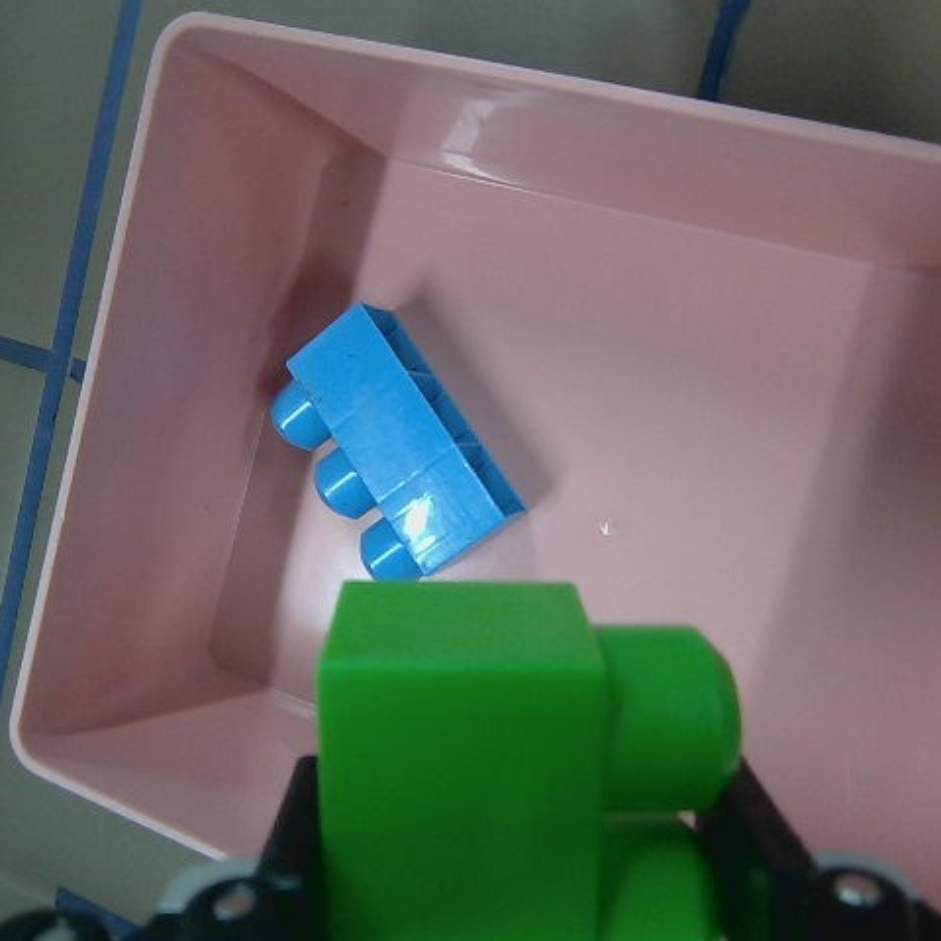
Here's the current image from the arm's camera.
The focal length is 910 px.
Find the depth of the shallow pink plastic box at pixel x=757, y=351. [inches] 12.5 in
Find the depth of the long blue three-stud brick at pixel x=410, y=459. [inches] 12.6 in
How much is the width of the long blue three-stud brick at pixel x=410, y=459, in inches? 2.3 in
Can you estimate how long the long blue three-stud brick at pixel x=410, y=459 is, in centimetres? 9.3 cm
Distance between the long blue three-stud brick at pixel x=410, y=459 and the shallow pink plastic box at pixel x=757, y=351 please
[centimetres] 12.7 cm
